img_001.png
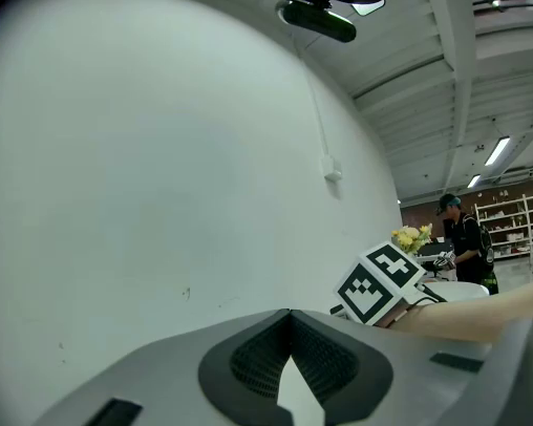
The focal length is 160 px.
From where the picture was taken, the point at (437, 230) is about 10 ft away.
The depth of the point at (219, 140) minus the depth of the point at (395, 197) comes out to -4 ft.
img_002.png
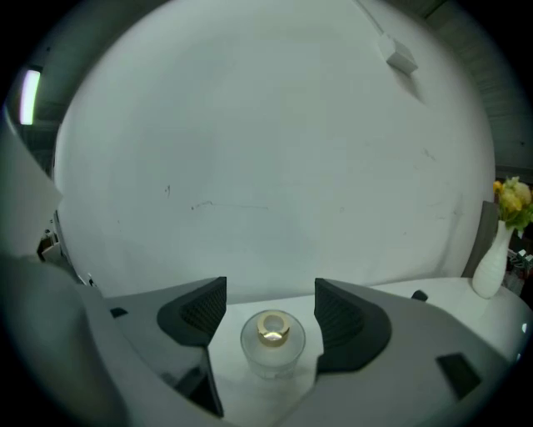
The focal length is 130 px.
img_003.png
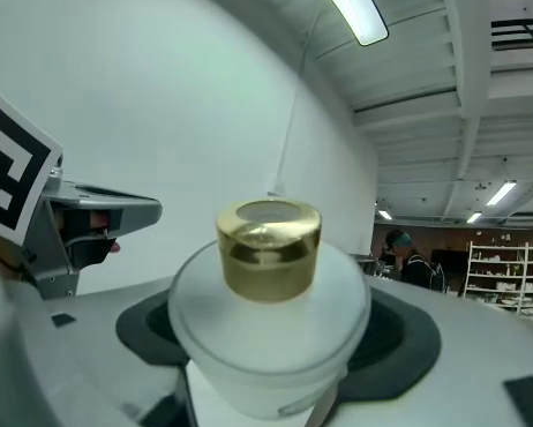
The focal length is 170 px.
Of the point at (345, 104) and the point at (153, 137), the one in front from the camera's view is the point at (153, 137).
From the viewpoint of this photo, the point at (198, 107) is 2 ft away.
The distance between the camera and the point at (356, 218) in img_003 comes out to 6 ft.
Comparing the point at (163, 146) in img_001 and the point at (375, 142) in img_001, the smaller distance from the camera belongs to the point at (163, 146) in img_001.
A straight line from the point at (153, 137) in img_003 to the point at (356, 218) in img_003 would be 6 ft long.
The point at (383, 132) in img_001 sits 6 ft from the camera.
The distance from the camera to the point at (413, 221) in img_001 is 12 ft.
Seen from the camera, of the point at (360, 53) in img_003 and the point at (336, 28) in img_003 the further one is the point at (360, 53) in img_003.
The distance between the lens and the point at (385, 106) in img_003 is 4 ft.
